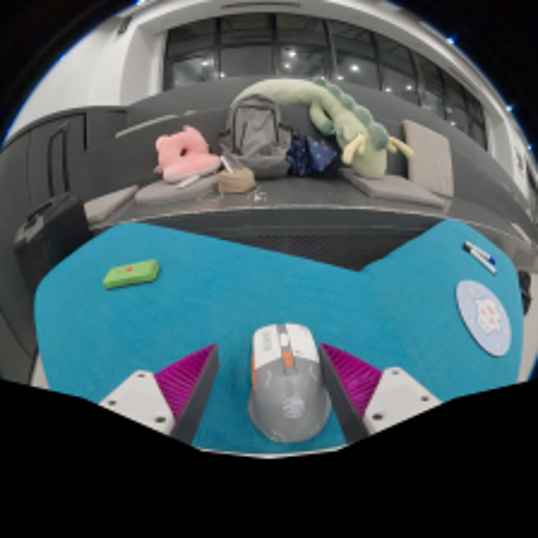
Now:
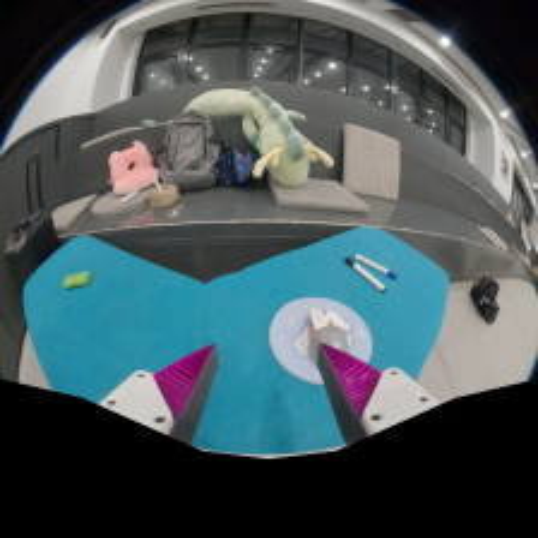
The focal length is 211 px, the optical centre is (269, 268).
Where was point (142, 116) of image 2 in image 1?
[184, 108]
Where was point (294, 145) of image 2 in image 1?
[378, 133]
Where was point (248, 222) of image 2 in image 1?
[354, 208]
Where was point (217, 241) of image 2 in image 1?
[318, 230]
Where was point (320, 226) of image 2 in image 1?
[417, 217]
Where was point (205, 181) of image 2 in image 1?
[280, 168]
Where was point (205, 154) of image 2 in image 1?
[277, 140]
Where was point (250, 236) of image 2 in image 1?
[355, 225]
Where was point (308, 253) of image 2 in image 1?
[432, 240]
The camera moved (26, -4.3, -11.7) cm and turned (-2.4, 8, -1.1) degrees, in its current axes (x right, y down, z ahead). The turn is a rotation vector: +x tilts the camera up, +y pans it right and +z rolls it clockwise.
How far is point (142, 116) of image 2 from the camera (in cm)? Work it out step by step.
Match in image 1: (184, 108)
Lens distortion: too large to triangulate
Estimated depth ≈ 113.9 cm
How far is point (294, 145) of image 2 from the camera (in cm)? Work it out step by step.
Match in image 1: (378, 133)
Lens distortion: too large to triangulate
Estimated depth ≈ 79.5 cm
